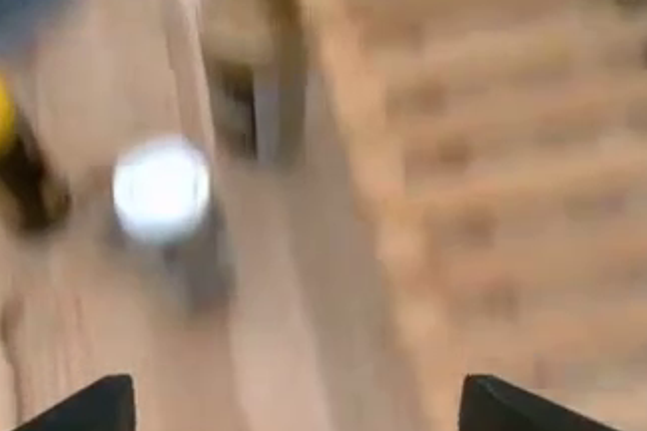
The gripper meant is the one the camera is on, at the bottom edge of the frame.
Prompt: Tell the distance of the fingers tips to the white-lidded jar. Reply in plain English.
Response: It's 19.7 centimetres.

